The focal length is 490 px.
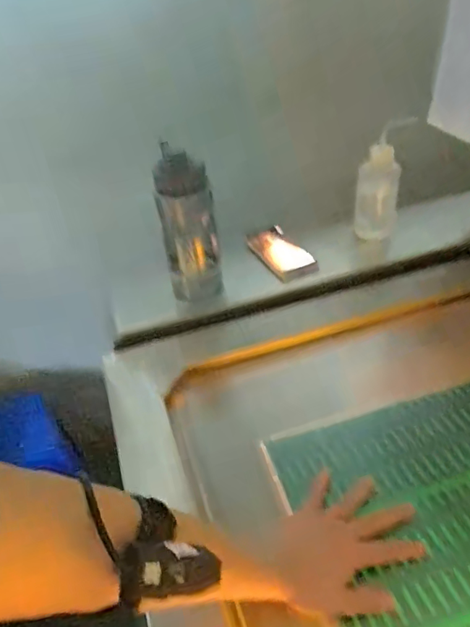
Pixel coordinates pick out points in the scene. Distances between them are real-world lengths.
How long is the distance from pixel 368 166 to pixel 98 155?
0.562m

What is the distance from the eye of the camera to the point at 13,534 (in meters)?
0.307

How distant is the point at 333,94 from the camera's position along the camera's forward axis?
45.65 inches

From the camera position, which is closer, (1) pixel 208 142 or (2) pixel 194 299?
(2) pixel 194 299

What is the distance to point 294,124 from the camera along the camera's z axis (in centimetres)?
126.1

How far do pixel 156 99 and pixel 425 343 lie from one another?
67.2 cm

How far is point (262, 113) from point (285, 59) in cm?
12.5

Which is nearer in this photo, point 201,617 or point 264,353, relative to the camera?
point 201,617

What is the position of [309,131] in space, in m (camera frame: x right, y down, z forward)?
(0.198, -0.485, 1.295)

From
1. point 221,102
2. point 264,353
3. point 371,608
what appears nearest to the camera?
point 371,608

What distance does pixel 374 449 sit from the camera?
24.74 inches

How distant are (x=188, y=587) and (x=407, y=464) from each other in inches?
14.52

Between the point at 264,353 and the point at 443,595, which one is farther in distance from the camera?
the point at 264,353

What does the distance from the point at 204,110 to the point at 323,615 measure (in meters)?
0.923

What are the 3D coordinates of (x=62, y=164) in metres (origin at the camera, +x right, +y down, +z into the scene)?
(-0.379, -0.329, 1.071)

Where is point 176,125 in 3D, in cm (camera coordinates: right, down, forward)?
(-12.5, -40.4, 104.4)

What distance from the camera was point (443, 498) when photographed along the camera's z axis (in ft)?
1.907

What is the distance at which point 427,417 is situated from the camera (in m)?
0.654

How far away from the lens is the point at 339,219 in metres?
1.553

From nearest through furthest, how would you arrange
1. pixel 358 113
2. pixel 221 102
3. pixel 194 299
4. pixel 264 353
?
pixel 264 353, pixel 194 299, pixel 221 102, pixel 358 113

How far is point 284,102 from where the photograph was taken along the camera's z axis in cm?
117.9

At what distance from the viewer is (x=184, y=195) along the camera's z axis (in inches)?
28.32

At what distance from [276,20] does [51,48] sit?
0.397 m
